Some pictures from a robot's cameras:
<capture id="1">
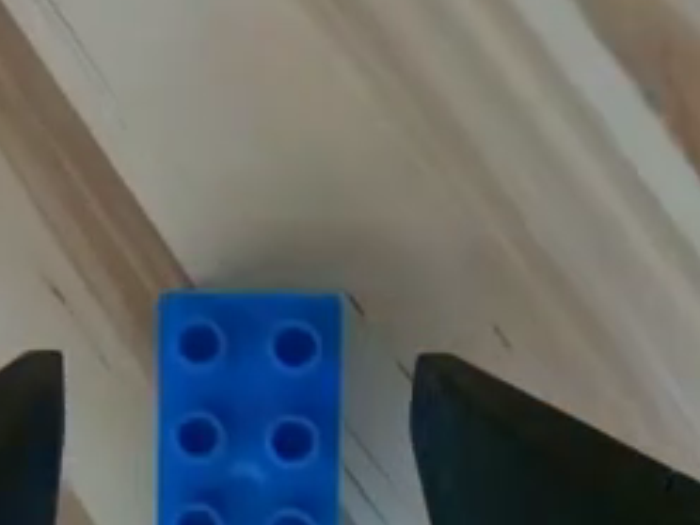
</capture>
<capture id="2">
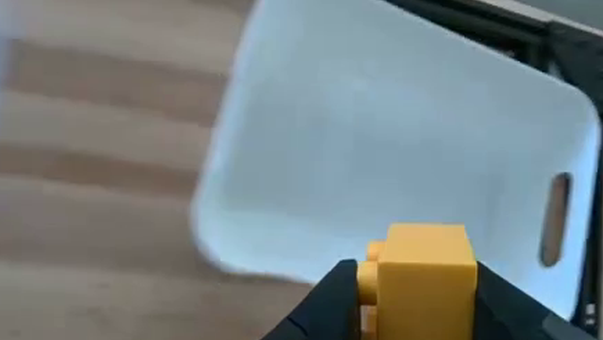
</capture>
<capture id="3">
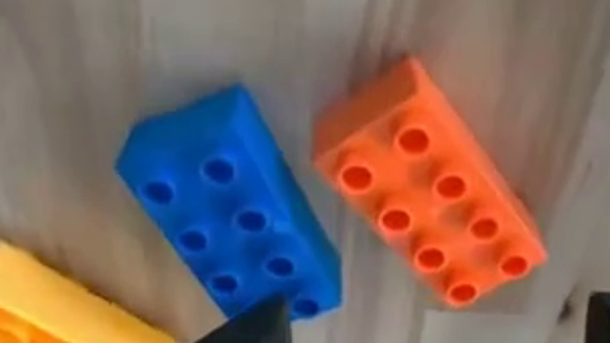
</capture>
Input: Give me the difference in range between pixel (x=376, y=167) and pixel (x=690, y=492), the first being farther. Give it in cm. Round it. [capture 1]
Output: 9 cm
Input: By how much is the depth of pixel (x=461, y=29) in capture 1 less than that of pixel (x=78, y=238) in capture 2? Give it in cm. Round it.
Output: 8 cm
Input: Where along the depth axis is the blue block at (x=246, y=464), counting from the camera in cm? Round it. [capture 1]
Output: 15 cm
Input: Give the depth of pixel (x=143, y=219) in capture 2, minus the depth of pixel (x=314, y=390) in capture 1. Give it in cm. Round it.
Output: 11 cm
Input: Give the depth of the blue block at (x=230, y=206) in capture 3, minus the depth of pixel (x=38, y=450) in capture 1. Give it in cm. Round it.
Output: 8 cm
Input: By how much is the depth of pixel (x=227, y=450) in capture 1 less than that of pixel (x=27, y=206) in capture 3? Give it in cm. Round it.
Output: 4 cm
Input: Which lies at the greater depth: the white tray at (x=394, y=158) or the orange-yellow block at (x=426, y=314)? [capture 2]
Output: the white tray
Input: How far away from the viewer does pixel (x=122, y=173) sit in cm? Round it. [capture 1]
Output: 17 cm
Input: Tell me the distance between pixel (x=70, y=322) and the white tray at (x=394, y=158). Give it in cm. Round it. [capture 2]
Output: 21 cm
